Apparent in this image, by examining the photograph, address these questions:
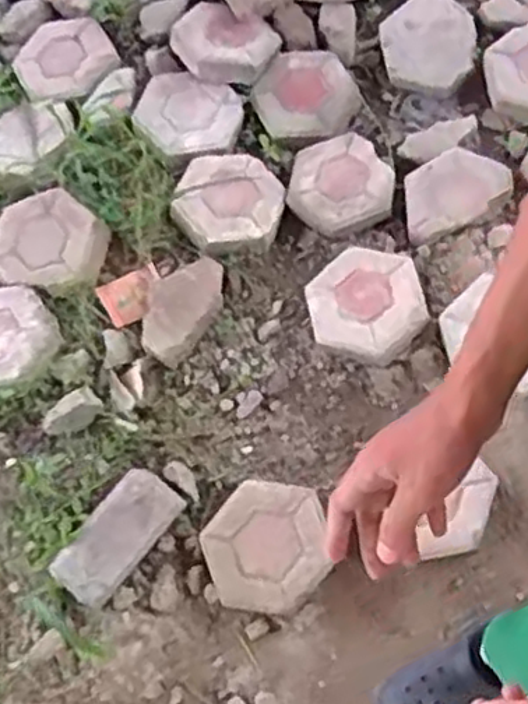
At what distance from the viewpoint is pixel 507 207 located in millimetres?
1508

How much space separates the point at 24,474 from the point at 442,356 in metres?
0.715

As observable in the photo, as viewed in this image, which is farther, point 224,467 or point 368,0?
point 368,0

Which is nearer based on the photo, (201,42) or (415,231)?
(415,231)

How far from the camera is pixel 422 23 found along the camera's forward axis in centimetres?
167.6

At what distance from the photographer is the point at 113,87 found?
5.561 ft

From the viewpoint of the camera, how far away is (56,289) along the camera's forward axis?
1.558m

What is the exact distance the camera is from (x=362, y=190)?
5.169 ft

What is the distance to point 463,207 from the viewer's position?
1.509 meters

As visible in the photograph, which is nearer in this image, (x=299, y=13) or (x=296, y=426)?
(x=296, y=426)

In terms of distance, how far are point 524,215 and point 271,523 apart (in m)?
0.981

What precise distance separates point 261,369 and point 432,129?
0.565 metres

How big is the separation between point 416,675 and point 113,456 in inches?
23.39

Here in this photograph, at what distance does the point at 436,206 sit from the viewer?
151.6 cm

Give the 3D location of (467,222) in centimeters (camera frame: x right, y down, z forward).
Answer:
(37.3, -23.7, 151.0)

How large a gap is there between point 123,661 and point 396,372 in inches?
24.84

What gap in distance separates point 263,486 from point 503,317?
0.950 metres

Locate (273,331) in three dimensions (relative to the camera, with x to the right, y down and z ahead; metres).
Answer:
(0.019, -0.038, 1.529)

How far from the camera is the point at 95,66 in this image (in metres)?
1.728

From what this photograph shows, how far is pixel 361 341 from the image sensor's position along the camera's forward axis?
1430 mm

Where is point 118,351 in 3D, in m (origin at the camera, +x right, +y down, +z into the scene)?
(-0.250, -0.004, 1.532)
